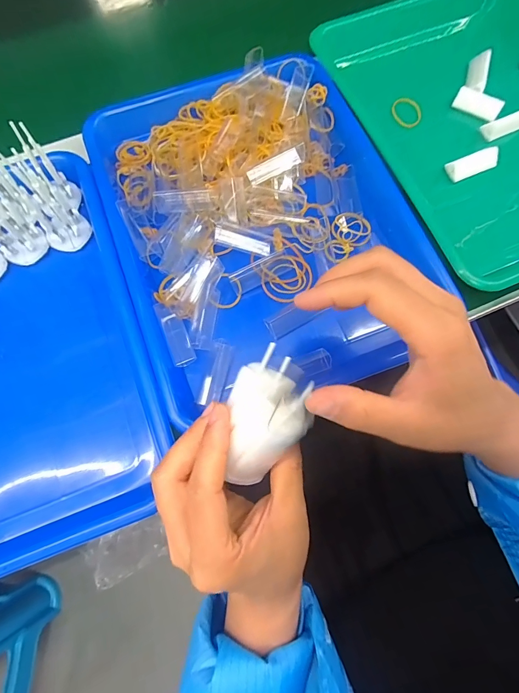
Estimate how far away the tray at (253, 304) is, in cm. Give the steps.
Opposite edges: (231, 71), (323, 384)
Actual span ~ 29.6 cm
Apparent span = sqrt((323 - 231)**2 + (384 - 71)**2) = 326 px
Focal length ~ 350 px
Distance = focal length * actual span / apparent span = 350 * 29.6 / 326 = 31.8 cm
